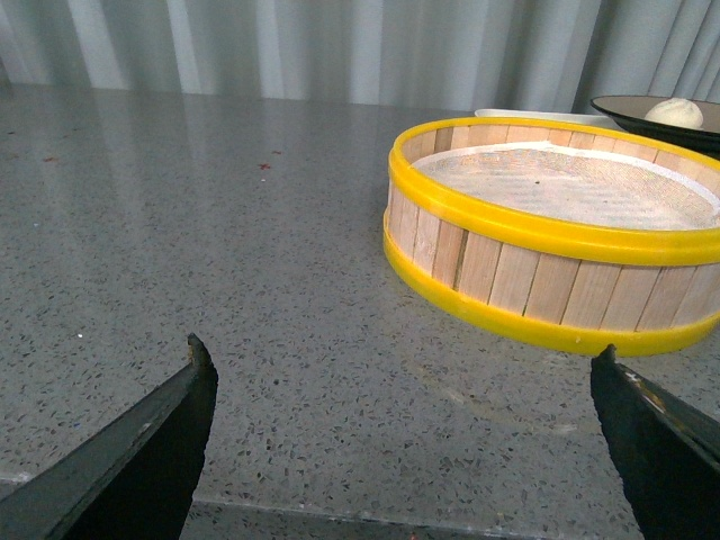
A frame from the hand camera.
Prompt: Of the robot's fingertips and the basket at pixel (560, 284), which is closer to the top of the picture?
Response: The basket at pixel (560, 284)

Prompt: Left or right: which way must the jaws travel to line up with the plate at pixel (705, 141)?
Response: Right

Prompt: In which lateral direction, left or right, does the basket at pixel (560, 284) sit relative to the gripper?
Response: Right

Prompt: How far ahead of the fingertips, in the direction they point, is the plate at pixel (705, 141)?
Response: 28 centimeters

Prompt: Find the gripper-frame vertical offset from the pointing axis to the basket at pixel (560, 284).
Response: 4 centimeters down

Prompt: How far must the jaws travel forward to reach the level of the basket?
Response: 10 centimeters

